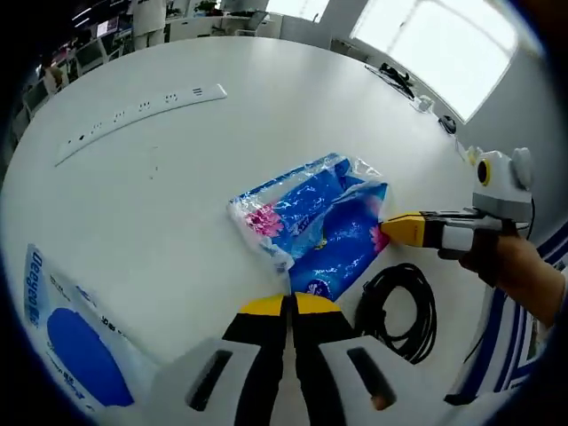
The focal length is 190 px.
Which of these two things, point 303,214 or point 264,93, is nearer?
point 303,214

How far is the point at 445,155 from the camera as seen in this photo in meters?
0.460

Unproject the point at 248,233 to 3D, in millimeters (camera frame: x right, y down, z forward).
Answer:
(-31, 17, 135)

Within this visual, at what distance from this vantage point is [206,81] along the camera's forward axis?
9.29 inches

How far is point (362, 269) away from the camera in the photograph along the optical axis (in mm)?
148

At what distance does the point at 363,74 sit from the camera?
0.612 metres

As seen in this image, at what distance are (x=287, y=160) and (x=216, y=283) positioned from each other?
0.448ft

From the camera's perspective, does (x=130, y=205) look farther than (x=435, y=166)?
No

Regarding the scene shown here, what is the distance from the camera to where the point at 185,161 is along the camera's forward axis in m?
0.154

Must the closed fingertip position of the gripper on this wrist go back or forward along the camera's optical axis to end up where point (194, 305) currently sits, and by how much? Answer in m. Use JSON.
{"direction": "back", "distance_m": 0.021}

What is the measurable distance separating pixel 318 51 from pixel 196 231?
0.948 m

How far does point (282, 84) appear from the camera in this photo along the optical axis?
289mm

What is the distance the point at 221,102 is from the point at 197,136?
0.260 feet

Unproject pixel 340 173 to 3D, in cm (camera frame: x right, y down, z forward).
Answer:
(5.1, -3.8, 18.2)

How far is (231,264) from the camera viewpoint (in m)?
0.125

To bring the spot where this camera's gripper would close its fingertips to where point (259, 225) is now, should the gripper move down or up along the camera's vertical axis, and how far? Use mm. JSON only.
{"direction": "up", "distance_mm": 40}

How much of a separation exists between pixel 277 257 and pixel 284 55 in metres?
0.586

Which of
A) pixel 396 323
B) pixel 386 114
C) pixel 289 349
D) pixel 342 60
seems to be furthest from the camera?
pixel 342 60

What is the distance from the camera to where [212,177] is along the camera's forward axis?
0.155 meters

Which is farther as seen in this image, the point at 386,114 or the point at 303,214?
the point at 386,114

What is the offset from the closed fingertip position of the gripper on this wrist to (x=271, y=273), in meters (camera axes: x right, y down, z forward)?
(-0.011, -0.005, 0.006)

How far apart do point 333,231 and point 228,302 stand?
0.097 meters

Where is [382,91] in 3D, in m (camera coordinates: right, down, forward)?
(0.353, -0.454, 0.543)

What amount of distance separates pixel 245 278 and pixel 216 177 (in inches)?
3.56

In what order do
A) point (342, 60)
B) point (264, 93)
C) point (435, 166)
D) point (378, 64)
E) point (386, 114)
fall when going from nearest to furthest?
point (264, 93) → point (435, 166) → point (386, 114) → point (342, 60) → point (378, 64)

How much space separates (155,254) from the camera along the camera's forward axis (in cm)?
10.9

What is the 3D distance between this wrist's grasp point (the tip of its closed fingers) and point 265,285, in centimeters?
1.5
